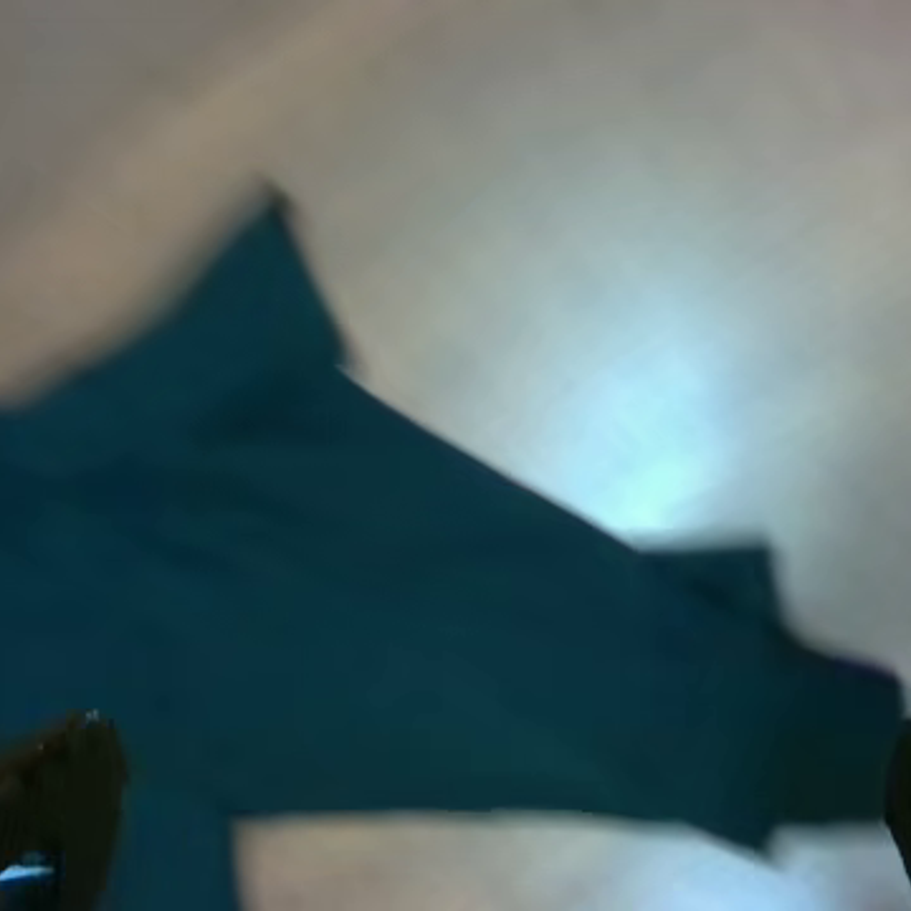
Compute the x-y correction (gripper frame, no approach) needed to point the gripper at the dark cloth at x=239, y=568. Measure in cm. 16.6 cm to the left / 20.3 cm down
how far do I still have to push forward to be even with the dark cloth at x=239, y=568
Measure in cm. 35.7 cm
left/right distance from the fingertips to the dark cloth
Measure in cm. 16.6 cm to the left
